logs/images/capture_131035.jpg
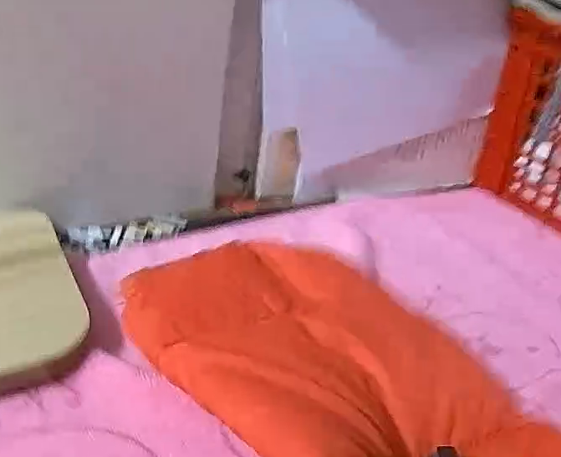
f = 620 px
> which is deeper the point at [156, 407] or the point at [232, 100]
point at [232, 100]
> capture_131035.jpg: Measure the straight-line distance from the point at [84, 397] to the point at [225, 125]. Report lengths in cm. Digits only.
18.6
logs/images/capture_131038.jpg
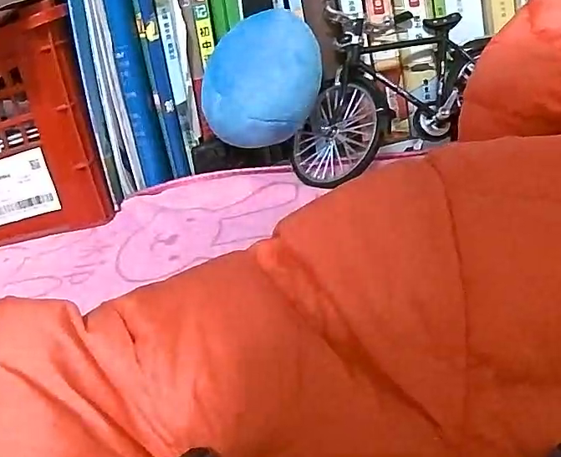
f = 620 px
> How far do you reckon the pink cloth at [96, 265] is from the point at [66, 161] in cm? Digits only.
7.9
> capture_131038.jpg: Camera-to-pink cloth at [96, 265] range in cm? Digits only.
31.6
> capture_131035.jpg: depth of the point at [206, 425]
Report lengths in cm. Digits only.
18.3
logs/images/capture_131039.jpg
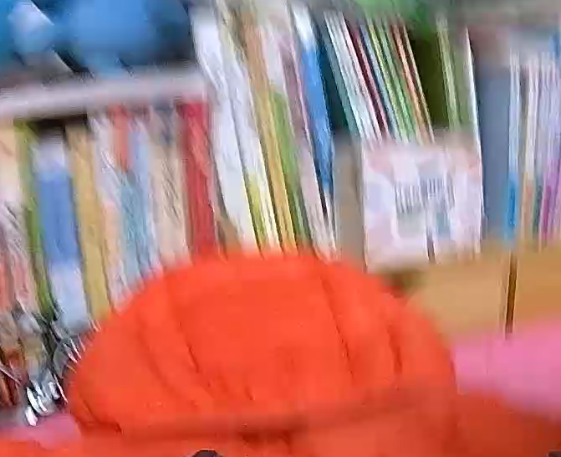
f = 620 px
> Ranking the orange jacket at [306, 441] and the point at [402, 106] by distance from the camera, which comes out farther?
point at [402, 106]
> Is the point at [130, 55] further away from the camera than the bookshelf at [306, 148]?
nope
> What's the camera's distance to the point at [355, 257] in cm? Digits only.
49.1
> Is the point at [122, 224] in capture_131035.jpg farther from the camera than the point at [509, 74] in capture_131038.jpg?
yep
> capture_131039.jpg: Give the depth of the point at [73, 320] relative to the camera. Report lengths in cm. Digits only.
46.5
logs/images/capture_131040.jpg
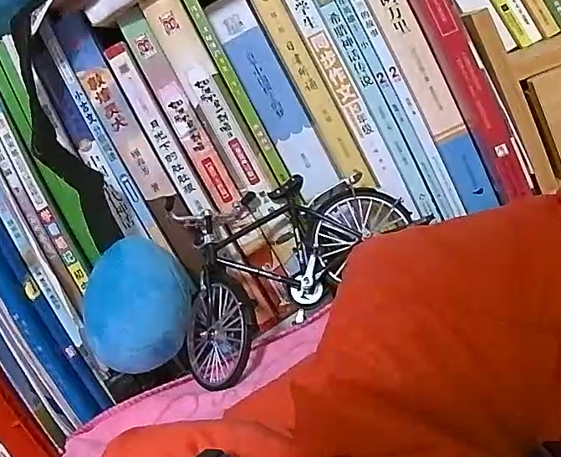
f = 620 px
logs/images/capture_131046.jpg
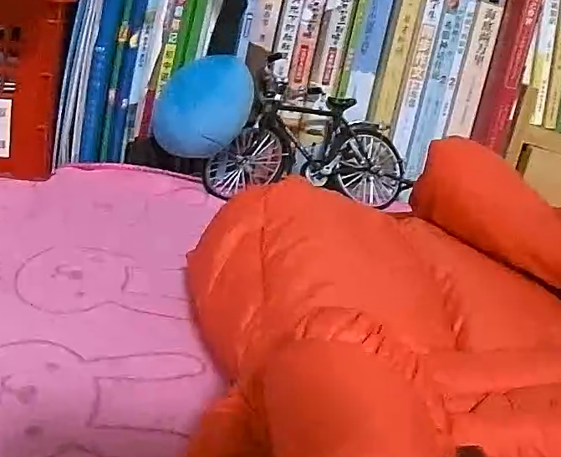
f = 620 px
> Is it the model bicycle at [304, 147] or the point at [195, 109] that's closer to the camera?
point at [195, 109]
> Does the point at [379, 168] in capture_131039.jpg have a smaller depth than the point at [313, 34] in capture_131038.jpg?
nope
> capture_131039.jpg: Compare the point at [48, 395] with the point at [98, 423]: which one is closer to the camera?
point at [98, 423]
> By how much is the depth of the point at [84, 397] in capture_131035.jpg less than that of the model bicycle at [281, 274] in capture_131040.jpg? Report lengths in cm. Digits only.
20.1
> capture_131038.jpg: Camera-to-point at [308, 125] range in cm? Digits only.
34.8
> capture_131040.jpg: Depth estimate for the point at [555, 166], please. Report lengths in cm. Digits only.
34.8
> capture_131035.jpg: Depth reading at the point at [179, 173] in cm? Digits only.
32.8
